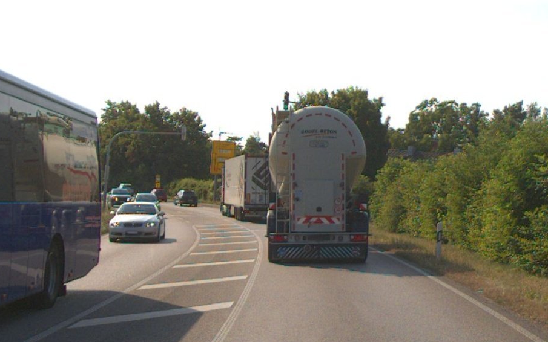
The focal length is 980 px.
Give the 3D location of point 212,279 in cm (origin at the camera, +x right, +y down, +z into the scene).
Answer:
(-119, 203, 1934)

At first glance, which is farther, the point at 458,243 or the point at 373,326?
the point at 458,243

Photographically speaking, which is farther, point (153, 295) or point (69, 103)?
point (153, 295)

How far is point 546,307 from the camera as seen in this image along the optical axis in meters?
13.5

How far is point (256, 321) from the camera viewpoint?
12686mm

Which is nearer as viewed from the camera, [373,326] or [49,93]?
[373,326]

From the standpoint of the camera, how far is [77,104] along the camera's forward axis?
1578 cm

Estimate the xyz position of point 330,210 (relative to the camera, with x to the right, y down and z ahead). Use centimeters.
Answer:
(137, 92, 2376)

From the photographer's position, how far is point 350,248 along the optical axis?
23762mm

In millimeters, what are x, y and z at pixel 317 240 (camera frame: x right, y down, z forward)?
(1066, 1613, 23763)

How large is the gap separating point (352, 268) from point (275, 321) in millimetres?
9724

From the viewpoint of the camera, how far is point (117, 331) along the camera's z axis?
38.2ft

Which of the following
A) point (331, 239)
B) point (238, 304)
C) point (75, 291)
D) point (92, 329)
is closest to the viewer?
point (92, 329)

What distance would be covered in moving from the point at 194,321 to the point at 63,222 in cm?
288

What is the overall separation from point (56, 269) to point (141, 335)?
3.24m

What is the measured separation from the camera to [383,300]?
15.2 meters

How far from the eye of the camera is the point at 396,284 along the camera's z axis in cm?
1807

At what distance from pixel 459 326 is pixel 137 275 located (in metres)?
9.83

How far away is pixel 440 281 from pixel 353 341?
8.17m

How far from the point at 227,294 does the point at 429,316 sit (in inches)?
172

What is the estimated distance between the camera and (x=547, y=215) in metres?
19.8

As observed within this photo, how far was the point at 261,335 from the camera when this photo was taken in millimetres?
11263

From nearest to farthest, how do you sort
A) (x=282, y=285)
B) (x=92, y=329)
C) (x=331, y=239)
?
(x=92, y=329), (x=282, y=285), (x=331, y=239)
